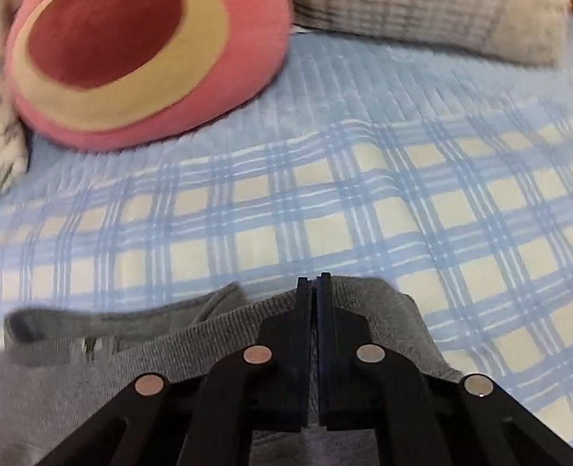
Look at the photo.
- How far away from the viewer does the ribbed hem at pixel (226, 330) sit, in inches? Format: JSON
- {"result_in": 6.0}
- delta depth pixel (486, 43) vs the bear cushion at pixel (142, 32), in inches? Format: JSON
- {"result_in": 2.5}
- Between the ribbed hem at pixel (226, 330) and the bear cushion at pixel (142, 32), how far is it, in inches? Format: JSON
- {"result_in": 9.8}
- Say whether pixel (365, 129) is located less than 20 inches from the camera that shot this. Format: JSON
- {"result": true}
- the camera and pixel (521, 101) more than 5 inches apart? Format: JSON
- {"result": true}
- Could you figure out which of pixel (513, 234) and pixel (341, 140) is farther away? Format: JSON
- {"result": "pixel (341, 140)"}
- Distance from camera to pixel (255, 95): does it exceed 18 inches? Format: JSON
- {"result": false}
